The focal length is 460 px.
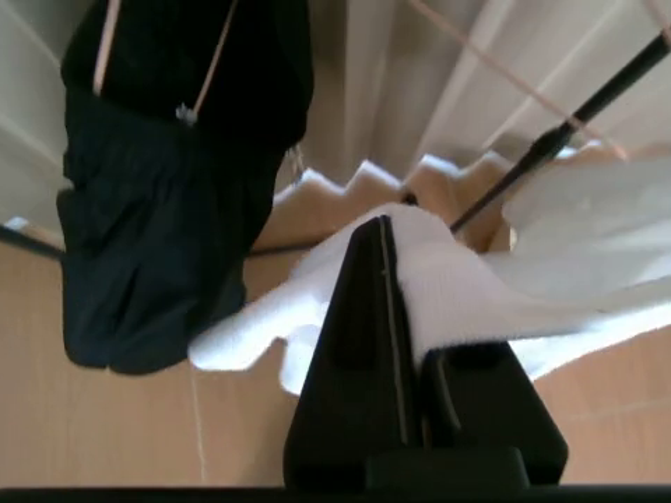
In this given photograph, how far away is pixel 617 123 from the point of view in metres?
1.21

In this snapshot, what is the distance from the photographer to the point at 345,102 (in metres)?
0.86

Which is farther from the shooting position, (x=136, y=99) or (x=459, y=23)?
(x=459, y=23)

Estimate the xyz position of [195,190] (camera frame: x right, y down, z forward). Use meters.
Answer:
(-0.109, -0.048, 0.362)

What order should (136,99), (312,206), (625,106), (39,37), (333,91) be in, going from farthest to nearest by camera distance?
(312,206) → (625,106) → (333,91) → (39,37) → (136,99)

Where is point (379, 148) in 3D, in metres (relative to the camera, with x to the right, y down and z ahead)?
(0.121, -0.280, 1.238)

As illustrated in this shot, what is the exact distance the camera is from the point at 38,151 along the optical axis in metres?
0.93

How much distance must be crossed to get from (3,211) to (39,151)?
43.1 centimetres

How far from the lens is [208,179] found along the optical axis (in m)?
0.37

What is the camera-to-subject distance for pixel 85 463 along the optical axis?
1.22 metres

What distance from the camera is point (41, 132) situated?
85.5cm

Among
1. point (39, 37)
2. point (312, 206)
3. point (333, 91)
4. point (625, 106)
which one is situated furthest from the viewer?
point (312, 206)

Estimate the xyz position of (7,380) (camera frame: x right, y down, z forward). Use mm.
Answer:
(-873, 346, 1261)

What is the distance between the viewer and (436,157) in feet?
4.47

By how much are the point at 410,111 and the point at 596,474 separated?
1135 mm

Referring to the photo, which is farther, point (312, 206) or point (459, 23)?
point (312, 206)

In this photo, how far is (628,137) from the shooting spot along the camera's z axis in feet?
4.36

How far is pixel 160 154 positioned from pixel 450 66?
0.64m

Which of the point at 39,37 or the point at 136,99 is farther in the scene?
the point at 39,37

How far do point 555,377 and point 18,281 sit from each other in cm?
157.4

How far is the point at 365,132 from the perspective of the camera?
3.635ft

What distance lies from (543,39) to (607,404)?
1.07 m

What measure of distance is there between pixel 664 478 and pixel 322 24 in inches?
59.10
